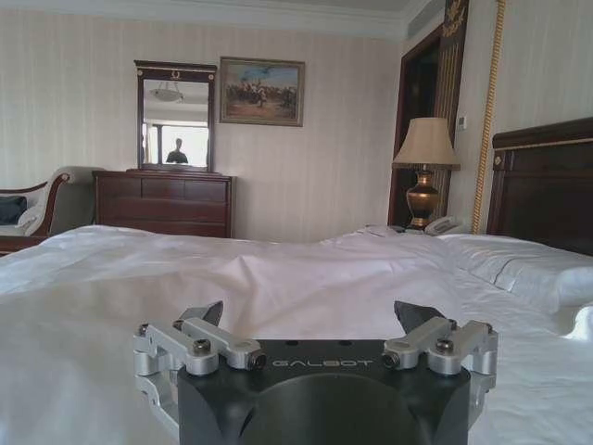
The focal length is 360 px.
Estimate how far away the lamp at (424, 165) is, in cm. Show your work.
Actual size ≈ 58.8 cm
Edge pixels: (408, 204), (445, 119)
Size in pixels = √((445 - 408)² + (204 - 119)²) = 93 px
Distance from the camera = focal length · actual size / size in pixels = 360 · 58.8 / 93 = 227.6 cm
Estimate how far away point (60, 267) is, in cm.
101.8
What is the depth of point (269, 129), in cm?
356.6
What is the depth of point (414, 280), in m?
0.633
